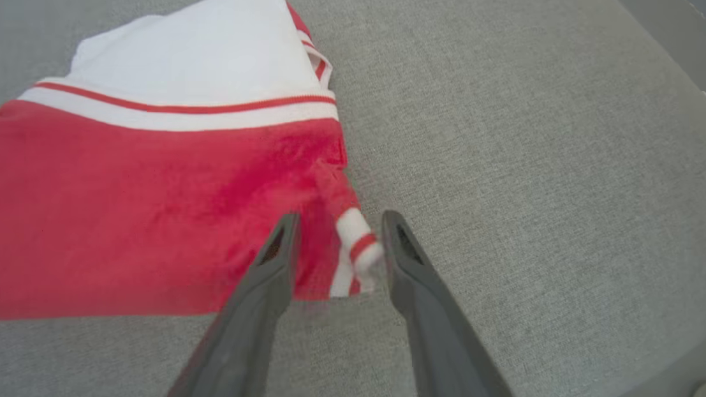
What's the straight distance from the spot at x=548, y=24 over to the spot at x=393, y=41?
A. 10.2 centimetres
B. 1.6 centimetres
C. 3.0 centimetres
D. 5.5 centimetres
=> A
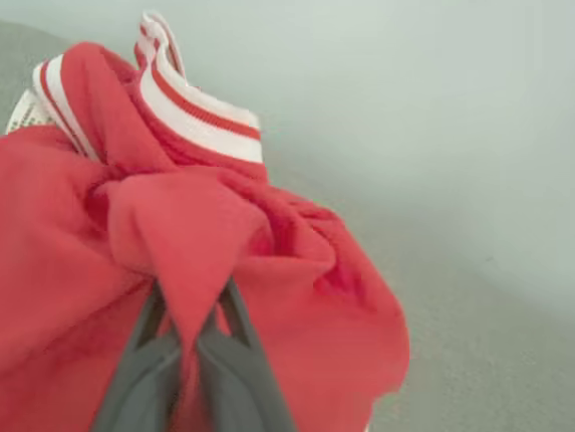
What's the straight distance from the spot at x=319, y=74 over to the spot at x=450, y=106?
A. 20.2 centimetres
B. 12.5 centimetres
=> B
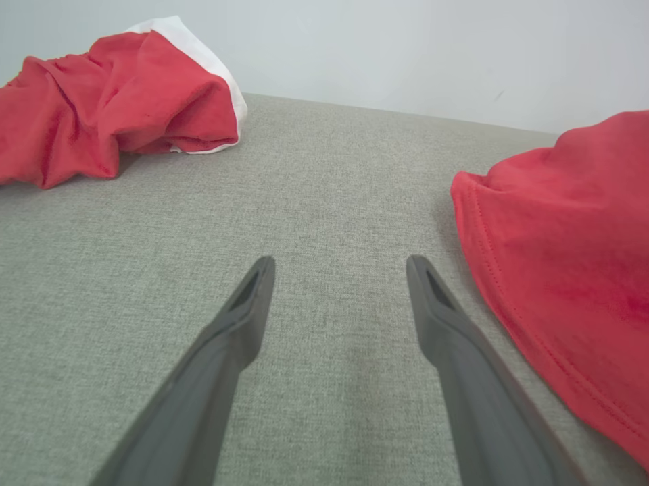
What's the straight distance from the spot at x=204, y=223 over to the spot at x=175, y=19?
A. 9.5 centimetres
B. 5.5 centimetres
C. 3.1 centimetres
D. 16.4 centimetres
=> D
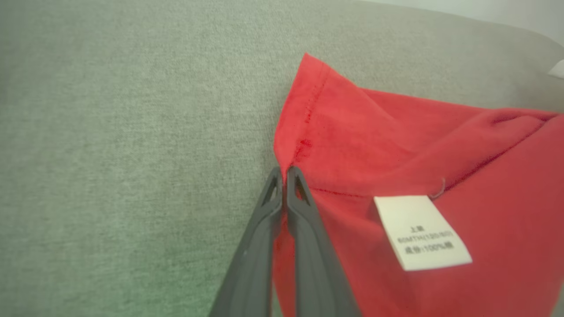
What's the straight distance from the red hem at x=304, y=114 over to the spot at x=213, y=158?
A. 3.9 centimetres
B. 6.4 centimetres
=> B
